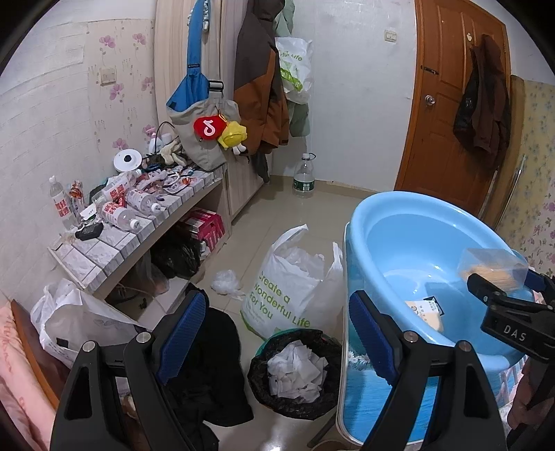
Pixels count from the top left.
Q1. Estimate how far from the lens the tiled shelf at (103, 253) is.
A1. Its depth is about 454 mm.

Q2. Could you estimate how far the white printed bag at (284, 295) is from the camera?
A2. 606 mm, roughly.

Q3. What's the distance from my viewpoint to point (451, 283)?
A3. I'd say 235 mm.

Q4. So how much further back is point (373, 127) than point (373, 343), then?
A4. Close to 1175 mm.

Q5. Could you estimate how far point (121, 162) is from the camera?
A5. I'd say 724 mm.

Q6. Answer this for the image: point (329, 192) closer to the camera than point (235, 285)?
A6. No.

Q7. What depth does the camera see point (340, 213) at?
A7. It's 1416 mm away.

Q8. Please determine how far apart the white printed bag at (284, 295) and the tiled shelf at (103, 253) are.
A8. Close to 548 mm.

